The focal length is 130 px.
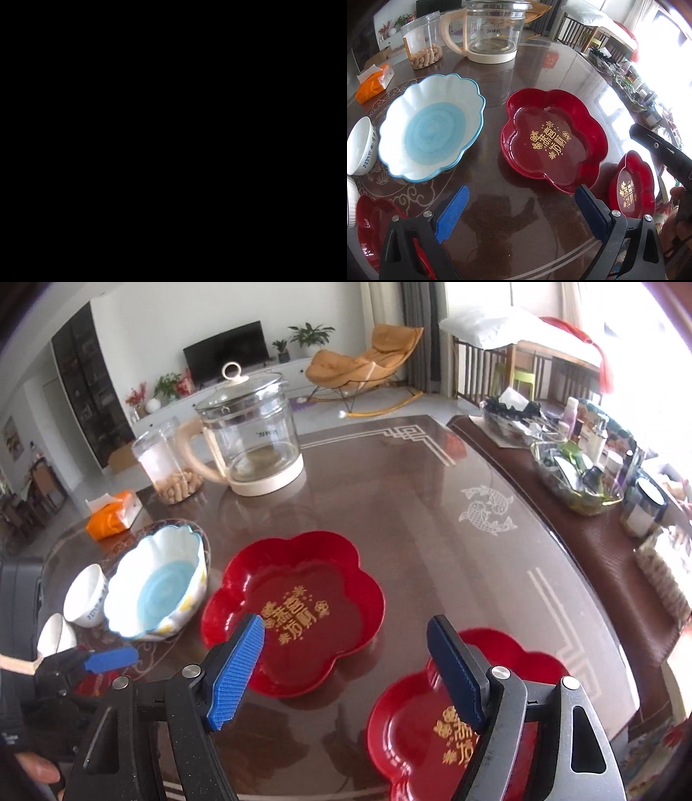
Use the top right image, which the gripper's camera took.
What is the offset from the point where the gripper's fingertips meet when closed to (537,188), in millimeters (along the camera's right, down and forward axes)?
(24, 23, 54)

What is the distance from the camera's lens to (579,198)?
9.7 centimetres

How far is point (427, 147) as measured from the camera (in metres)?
0.16

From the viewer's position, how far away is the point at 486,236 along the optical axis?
0.469ft

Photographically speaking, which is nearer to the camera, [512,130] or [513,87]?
[512,130]

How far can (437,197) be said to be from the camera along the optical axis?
0.15m

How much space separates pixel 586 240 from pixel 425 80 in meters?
0.39

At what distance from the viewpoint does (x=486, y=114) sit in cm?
21.8

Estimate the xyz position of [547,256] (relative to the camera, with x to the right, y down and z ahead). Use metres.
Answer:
(0.038, 0.157, 0.143)

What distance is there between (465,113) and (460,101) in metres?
0.02

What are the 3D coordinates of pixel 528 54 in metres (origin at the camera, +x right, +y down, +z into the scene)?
(0.022, -0.297, 0.342)

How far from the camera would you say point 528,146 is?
0.662ft

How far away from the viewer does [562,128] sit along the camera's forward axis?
229mm

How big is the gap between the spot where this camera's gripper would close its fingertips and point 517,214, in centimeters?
6.5

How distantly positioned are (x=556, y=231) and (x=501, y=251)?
8.2 cm

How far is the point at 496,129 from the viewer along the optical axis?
8.27 inches

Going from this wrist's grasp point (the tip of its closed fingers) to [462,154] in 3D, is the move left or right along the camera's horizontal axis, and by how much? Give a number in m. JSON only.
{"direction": "left", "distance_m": 0.063}

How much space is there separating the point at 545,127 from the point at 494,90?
0.410 feet

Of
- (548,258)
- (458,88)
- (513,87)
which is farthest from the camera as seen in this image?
(513,87)

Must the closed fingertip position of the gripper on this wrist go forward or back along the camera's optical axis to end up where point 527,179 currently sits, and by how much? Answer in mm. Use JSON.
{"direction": "forward", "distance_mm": 56}

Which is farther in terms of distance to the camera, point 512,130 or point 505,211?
point 512,130

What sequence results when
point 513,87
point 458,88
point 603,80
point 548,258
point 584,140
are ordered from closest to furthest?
point 548,258, point 458,88, point 584,140, point 513,87, point 603,80

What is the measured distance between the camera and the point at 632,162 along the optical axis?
0.22 metres

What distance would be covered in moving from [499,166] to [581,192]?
122 millimetres

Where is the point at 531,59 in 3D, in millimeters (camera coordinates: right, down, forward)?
(30, -265, 330)

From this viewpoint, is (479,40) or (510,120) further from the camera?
(479,40)

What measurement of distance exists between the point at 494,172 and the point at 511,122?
0.248 feet
